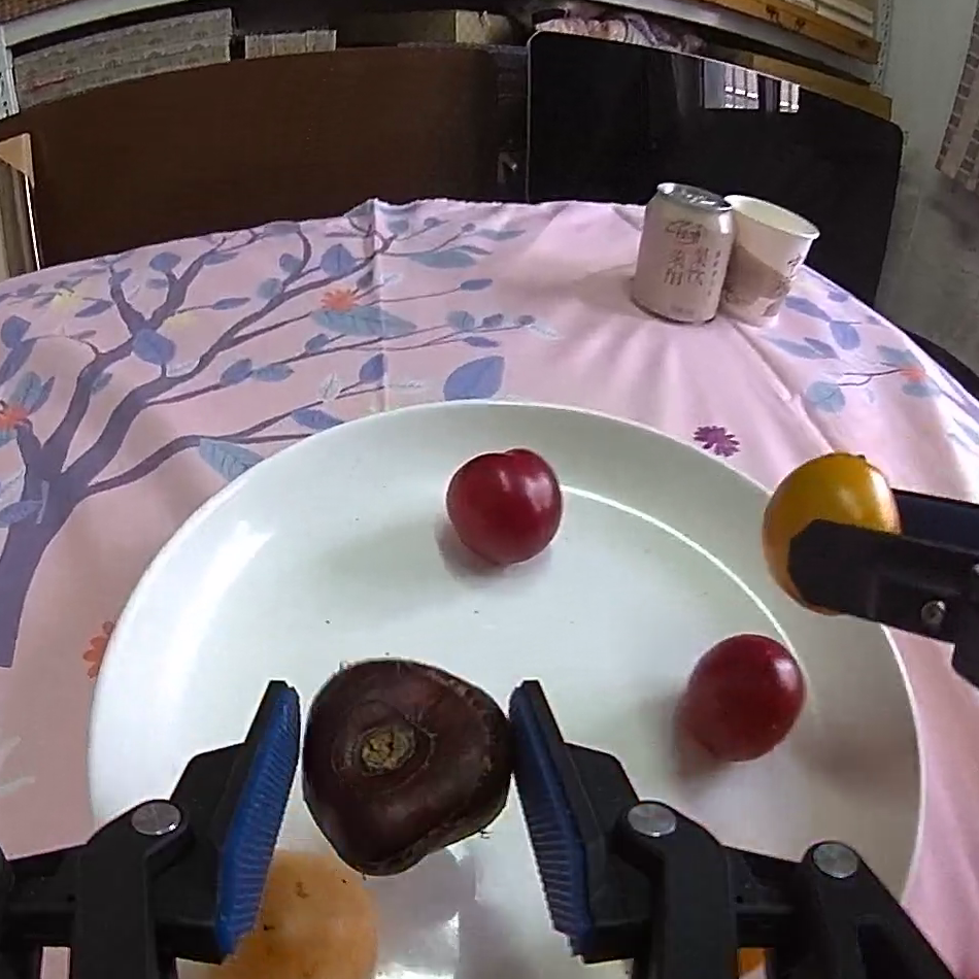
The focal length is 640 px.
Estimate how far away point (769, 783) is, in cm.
16.8
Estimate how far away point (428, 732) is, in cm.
11.1
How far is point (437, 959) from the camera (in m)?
0.140
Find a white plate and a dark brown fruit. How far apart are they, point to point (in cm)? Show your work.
White plate: pixel (227, 587), depth ≈ 20.4 cm
Dark brown fruit: pixel (407, 768), depth ≈ 10.6 cm
Gap across the image ≈ 6.4 cm
Depth gap = 20.4 - 10.6 = 9.8 cm
Straight-line distance = √(gap across the image² + depth gap²) = √(6.4² + 9.8²) = 11.7 cm
